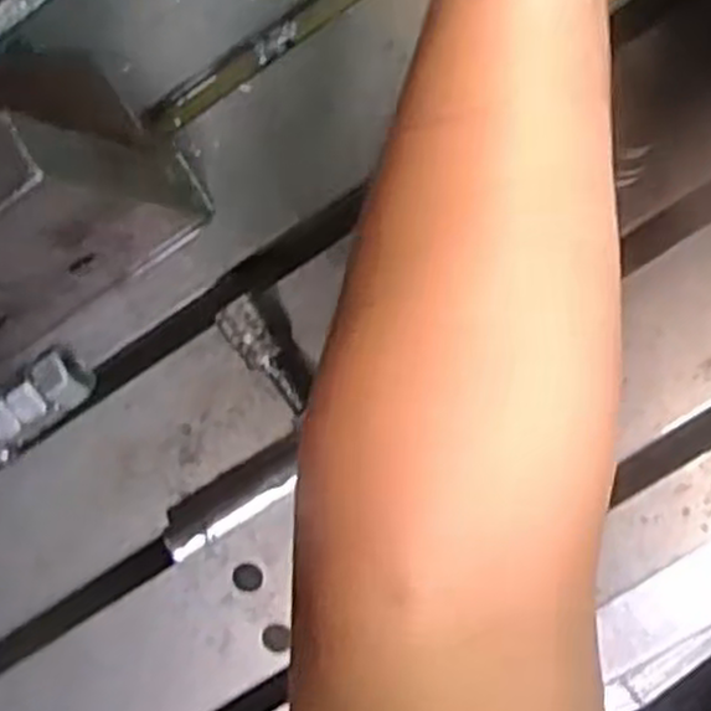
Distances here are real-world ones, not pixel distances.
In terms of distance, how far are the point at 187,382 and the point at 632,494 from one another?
0.883 feet

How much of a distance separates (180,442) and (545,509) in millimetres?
339

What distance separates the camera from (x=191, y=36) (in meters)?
0.57

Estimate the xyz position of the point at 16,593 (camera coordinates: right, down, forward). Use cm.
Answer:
(-20.3, 14.3, 55.2)

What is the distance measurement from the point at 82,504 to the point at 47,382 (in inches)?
8.16

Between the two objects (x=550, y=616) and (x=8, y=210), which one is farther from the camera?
(x=8, y=210)

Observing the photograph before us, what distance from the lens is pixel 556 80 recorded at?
283 millimetres

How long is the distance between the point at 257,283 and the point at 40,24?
19.1 centimetres

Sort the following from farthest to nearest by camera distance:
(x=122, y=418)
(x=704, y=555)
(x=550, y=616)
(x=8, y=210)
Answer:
(x=704, y=555), (x=122, y=418), (x=8, y=210), (x=550, y=616)

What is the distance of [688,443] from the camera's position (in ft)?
1.71

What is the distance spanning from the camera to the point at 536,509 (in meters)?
0.26

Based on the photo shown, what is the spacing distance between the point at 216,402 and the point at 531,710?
351mm

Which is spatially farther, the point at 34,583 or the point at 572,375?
the point at 34,583

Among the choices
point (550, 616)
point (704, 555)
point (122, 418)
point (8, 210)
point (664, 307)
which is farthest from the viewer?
point (704, 555)

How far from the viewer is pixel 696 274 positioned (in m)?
0.52

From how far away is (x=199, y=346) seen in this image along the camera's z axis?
0.55 metres

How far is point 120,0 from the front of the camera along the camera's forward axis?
21.21 inches

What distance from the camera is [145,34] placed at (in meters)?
0.56

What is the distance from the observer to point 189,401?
559 millimetres

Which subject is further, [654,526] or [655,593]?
[655,593]

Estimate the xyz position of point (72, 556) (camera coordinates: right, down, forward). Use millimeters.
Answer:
(-172, 122, 560)

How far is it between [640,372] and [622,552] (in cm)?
10.6

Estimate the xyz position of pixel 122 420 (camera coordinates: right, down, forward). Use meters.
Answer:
(-0.144, 0.040, 0.570)
